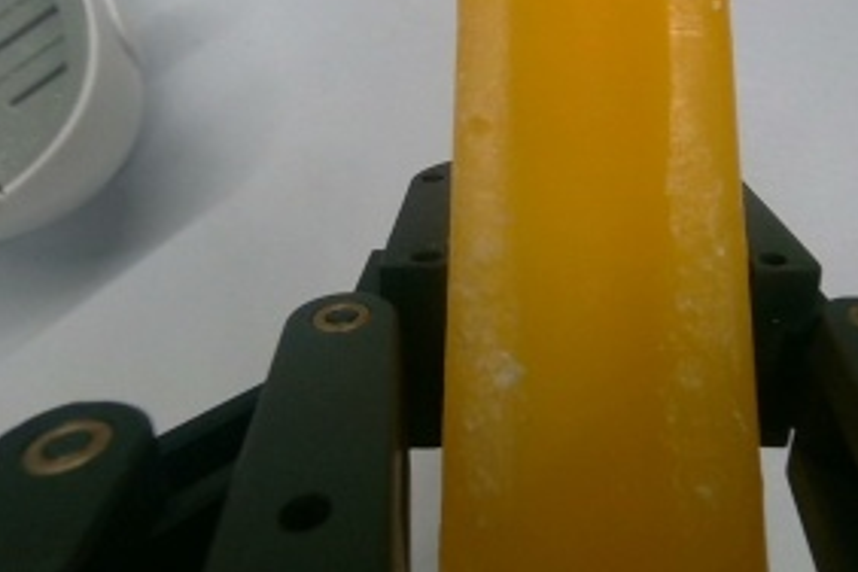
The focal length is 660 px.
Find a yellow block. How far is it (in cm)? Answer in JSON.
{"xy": [603, 482], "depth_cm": 6.8}
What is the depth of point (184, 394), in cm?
18.6
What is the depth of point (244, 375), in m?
0.188
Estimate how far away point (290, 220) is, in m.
0.202
